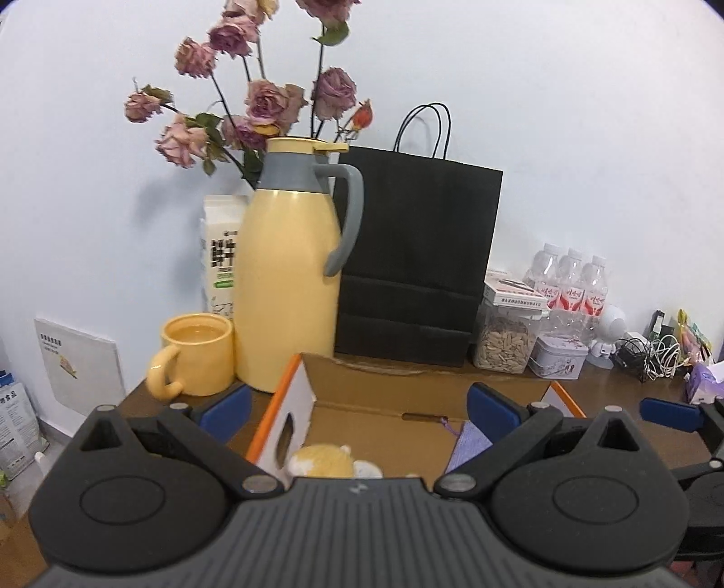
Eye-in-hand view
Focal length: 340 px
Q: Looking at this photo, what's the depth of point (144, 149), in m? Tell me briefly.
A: Seen from the camera, point (144, 149) lies at a depth of 0.569 meters.
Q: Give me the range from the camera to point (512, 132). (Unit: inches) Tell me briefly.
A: Point (512, 132) has a depth from the camera of 20.9 inches.
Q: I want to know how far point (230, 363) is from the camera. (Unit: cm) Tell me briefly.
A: The range from the camera to point (230, 363) is 40.3 centimeters.
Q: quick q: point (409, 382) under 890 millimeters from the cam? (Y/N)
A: Y.
